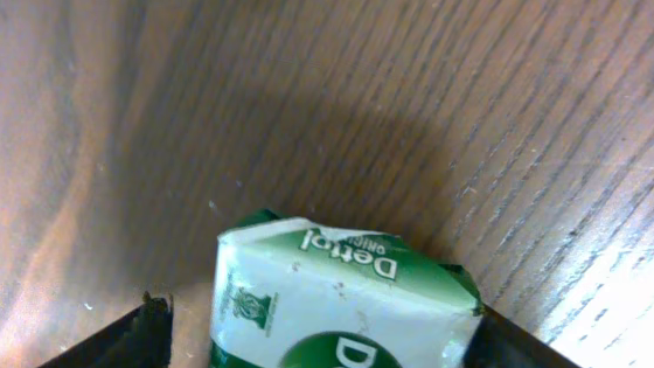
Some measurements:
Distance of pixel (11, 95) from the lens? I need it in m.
Roughly 0.117 metres
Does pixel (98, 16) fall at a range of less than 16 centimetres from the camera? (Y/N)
Y
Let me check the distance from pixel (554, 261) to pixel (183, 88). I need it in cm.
Roughly 10.5 centimetres
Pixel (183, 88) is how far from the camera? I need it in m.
Roughly 0.104 metres
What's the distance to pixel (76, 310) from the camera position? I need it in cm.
Roughly 12.5 centimetres
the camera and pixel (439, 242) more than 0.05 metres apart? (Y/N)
Y
